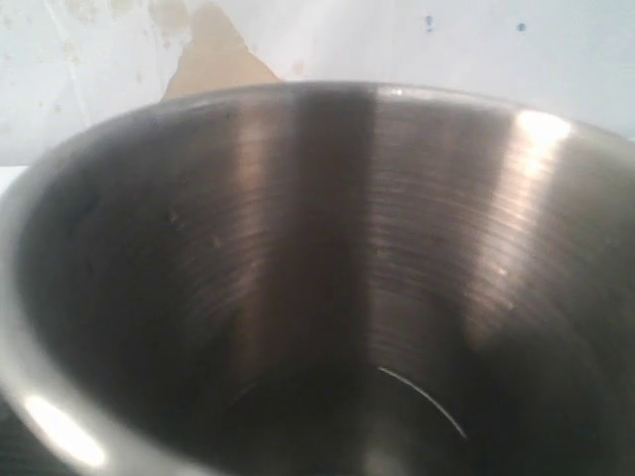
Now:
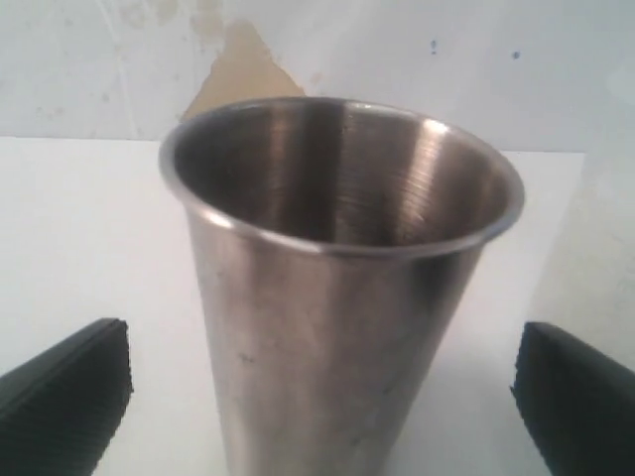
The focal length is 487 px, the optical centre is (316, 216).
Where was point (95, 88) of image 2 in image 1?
[42, 101]
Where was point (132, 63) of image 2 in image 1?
[83, 68]
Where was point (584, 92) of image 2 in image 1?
[609, 68]
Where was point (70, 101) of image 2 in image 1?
[14, 118]
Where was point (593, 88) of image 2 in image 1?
[618, 63]
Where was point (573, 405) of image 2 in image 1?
on the gripper
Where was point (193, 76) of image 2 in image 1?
[159, 79]
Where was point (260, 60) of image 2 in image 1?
[236, 55]
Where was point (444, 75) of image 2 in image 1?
[450, 59]
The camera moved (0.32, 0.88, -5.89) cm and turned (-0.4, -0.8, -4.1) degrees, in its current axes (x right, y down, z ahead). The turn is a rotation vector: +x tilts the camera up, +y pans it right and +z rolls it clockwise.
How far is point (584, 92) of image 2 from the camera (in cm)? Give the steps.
In image 1: (609, 68)
Lens distortion: small
Without the rotation = (609, 68) rotated by (0.4, 0.8, 4.1) degrees = (629, 85)
Disparity in x = 629 - 584 = 45 px
Pixels from centre = 629 - 316 = 313 px
Depth = (focal length * move right - pixels from centre * move ahead) / disparity = (487 * 0.32 - 313 * (-5.89)) / 45 = (155.84 - (-1843.57)) / 45 = 1999.41 / 45 = 44.4 cm
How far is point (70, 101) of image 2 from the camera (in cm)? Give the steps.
In image 1: (14, 118)
Lens distortion: small
Without the rotation = (14, 118) rotated by (0.4, 0.8, 4.1) degrees = (31, 94)
Disparity in x = 31 - 70 = -39 px
Pixels from centre = 31 - 316 = -285 px
Depth = (focal length * move right - pixels from centre * move ahead) / disparity = (487 * 0.32 - (-285) * (-5.89)) / (-39) = (155.84 - 1678.65) / (-39) = -1522.81 / (-39) = 39.0 cm
